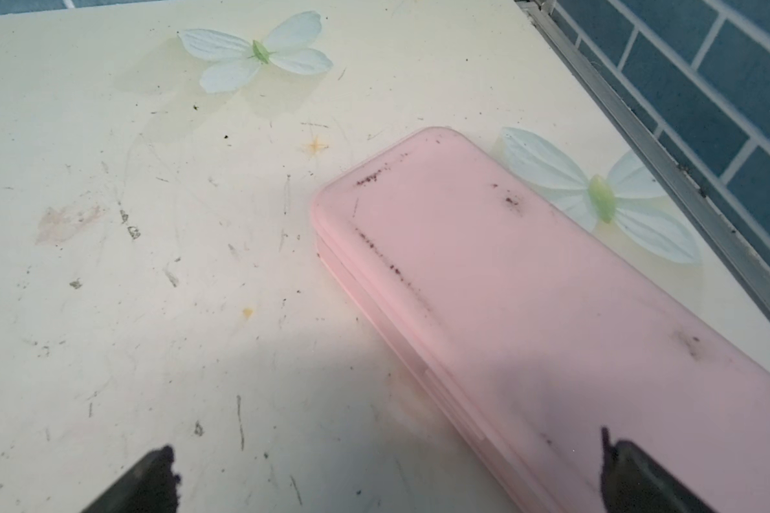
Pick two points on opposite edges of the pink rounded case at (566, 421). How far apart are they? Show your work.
Real size ≈ 8.8 cm
Opposite edges: (510, 495), (666, 293)
Apparent size = sqrt((666 - 510)^2 + (495 - 293)^2) = 255 px
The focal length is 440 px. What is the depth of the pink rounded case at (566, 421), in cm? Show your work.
Depth = focal length * real size / apparent size = 440 * 8.8 / 255 = 15.2 cm
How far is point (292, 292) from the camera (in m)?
0.19
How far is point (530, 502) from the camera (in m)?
0.13
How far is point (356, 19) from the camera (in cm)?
34.3
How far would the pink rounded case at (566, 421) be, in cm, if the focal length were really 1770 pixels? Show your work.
Depth = focal length * real size / apparent size = 1770 * 8.8 / 255 = 61.1 cm
